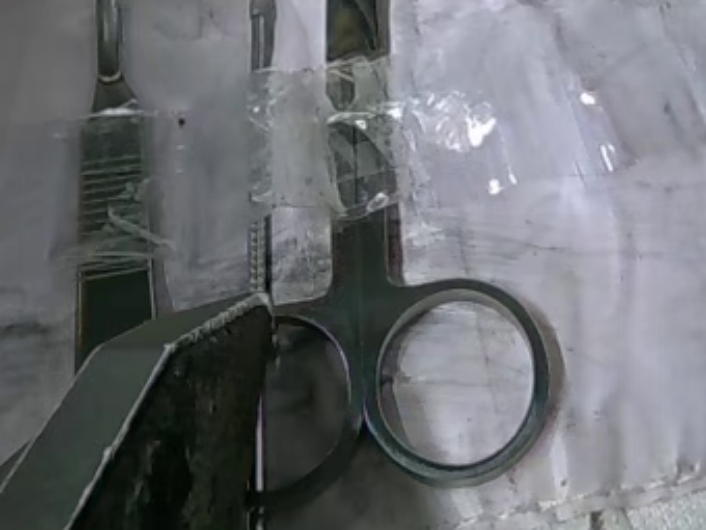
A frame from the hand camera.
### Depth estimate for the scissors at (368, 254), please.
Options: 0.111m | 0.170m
0.111m

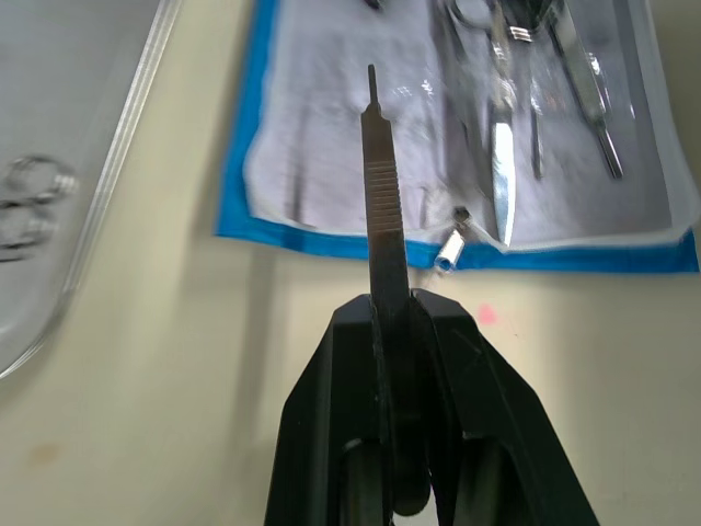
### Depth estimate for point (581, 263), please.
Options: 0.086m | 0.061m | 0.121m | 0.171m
0.171m

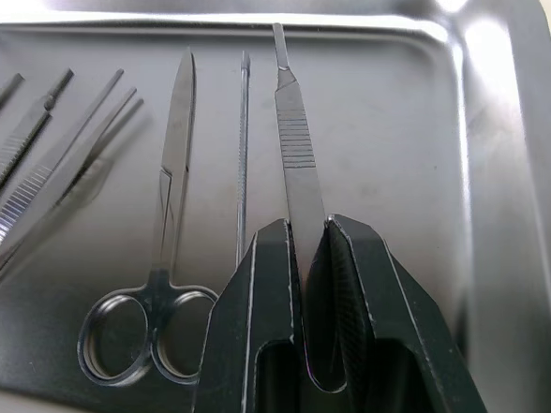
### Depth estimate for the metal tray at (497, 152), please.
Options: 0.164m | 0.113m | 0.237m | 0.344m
0.113m

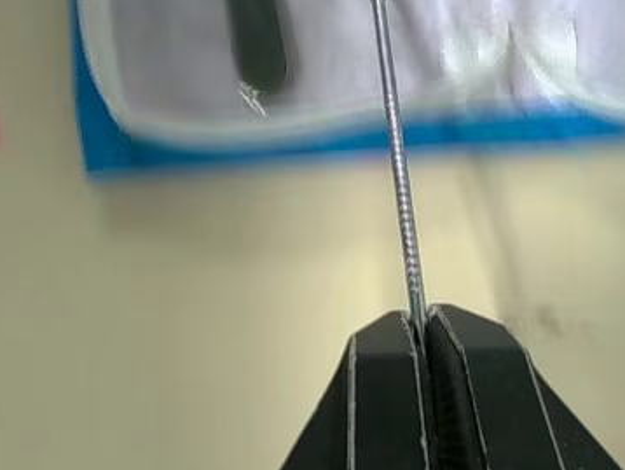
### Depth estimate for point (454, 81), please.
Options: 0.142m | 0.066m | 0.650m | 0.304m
0.142m

